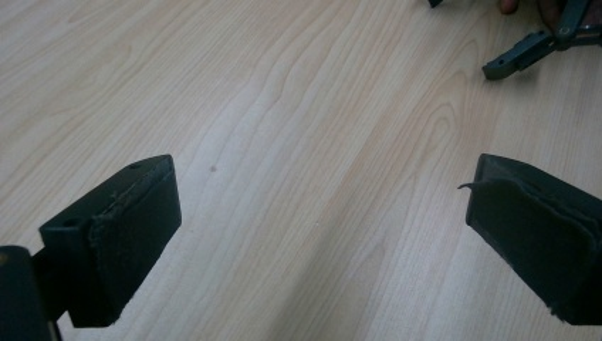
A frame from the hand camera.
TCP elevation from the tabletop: 78 mm
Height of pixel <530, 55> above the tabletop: 31 mm
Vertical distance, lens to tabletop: 179 mm
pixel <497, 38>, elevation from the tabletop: 0 mm
